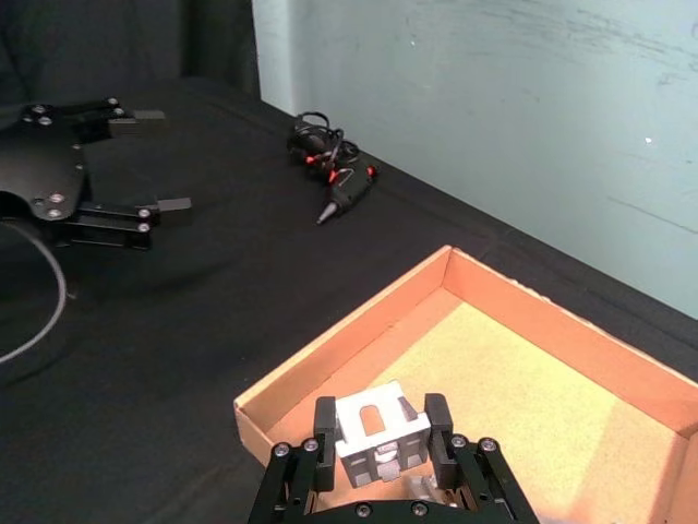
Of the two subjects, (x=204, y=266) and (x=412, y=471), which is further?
(x=204, y=266)

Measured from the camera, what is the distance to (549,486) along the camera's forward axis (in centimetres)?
23.5

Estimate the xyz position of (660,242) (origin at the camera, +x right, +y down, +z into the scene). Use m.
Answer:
(0.436, -0.028, 0.594)

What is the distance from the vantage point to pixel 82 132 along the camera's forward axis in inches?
10.41

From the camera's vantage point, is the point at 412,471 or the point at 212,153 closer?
the point at 412,471

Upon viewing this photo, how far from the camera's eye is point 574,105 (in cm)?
60.1

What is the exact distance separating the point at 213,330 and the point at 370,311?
0.112 metres

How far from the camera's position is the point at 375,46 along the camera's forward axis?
2.646 feet

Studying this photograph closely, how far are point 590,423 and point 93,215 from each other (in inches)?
12.56

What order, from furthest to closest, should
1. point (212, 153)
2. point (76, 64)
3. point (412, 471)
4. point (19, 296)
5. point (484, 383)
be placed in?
point (76, 64), point (212, 153), point (19, 296), point (484, 383), point (412, 471)

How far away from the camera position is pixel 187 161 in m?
0.485

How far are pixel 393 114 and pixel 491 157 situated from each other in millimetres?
223

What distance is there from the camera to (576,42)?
56.7 centimetres

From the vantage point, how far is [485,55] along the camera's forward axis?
0.662 metres

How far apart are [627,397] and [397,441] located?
21.8 centimetres

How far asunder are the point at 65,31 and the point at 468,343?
69.5 cm

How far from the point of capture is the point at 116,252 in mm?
354

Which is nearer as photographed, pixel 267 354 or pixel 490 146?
pixel 267 354

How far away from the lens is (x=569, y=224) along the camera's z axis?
677mm

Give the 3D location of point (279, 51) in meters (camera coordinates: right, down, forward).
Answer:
(-0.159, -0.491, 0.992)

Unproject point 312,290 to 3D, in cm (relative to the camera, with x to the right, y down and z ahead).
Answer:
(-2.8, 2.2, 34.2)

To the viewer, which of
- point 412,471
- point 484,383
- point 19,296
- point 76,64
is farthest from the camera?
point 76,64

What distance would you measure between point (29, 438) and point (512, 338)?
1.017 feet
